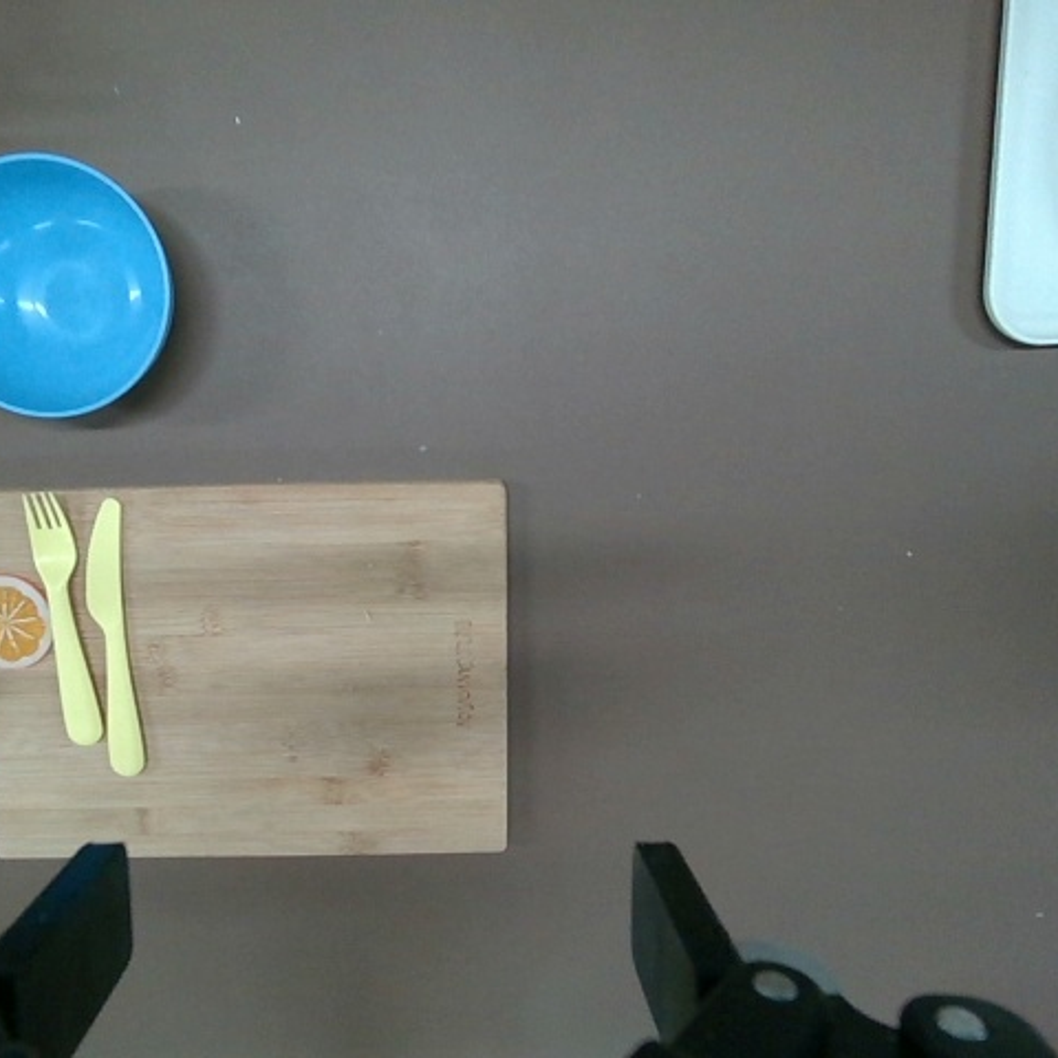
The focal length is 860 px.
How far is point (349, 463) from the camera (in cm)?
51.7
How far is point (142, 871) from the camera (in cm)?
56.2
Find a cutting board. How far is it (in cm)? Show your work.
Location: (320, 627)
Endpoints: (243, 489), (248, 855)
Size in the image = sqrt((248 - 243)^2 + (855 - 489)^2) = 366 px
Physical size ≈ 23.6 cm
Distance = focal length * physical size / size in the image = 860 * 23.6 / 366 = 55.5 cm
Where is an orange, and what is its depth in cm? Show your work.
Location: (5, 622)
Endpoints: (5, 576), (5, 666)
Size in the image = 666 - 576 = 90 px
Physical size ≈ 5.6 cm
Distance = focal length * physical size / size in the image = 860 * 5.6 / 90 = 53.5 cm
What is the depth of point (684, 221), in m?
0.49
